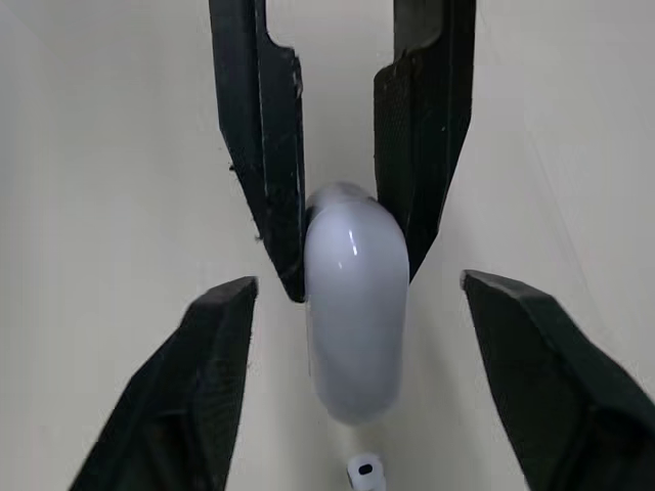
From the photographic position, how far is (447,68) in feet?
0.257

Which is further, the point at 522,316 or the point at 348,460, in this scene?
the point at 348,460

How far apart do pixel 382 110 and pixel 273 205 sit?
0.039 meters

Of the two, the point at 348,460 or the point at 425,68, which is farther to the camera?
the point at 348,460

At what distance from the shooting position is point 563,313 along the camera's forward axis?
0.235ft

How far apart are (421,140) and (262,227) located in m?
0.038

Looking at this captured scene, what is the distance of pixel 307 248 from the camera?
0.286 feet

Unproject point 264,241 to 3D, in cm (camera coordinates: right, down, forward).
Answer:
(-1.4, -0.1, 8.7)

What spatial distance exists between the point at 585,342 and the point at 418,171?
1.75 inches

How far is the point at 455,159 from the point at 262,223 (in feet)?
0.141

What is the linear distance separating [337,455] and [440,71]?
149 mm

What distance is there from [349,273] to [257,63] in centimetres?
4.4

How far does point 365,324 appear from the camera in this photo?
0.087 meters

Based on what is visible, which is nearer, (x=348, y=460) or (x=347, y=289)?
(x=347, y=289)

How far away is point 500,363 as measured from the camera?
0.081 meters

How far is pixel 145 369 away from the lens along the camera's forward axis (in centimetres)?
6.5

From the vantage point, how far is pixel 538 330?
6.8cm

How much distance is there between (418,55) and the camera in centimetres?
7.9

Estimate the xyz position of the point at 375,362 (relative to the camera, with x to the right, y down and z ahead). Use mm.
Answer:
(10, 27, 91)

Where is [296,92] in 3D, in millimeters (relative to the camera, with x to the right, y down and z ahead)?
(-6, -29, 75)

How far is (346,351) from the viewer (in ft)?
0.294
